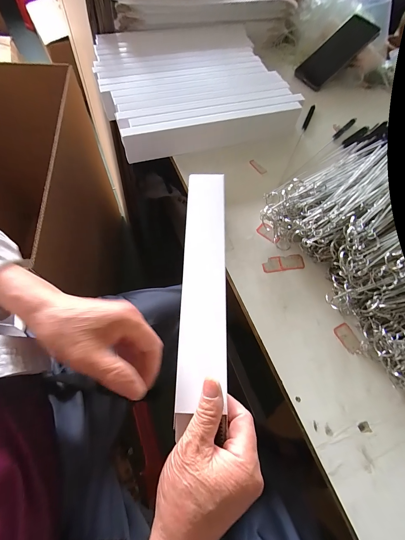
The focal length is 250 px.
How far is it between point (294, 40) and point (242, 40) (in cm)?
13.7

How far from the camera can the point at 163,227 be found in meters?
1.16

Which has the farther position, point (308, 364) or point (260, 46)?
point (260, 46)

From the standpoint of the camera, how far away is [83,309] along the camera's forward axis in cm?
23.9

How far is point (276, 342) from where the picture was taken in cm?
31.4

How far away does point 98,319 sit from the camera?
23.7 cm

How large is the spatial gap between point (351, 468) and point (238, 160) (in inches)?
17.85

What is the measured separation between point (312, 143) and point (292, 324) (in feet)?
1.11

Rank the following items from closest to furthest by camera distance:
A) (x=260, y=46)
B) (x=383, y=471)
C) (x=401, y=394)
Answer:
(x=383, y=471)
(x=401, y=394)
(x=260, y=46)

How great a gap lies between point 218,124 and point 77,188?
0.83 meters

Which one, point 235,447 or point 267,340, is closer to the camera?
point 235,447

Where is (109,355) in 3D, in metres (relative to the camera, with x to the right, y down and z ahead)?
(-0.086, 0.078, 0.232)

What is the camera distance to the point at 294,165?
434mm

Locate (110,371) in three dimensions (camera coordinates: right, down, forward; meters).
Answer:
(-0.082, 0.090, 0.225)

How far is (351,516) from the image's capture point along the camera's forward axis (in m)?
0.24

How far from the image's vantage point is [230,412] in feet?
0.82

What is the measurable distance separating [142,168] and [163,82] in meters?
0.54

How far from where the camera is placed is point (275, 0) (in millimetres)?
502

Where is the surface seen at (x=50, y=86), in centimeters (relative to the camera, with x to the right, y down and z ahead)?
(-43.1, -52.1, 71.3)

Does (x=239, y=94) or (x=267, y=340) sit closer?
(x=267, y=340)

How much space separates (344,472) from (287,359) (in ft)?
0.39

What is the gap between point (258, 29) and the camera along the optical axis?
543 millimetres

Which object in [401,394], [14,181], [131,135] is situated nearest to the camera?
[401,394]
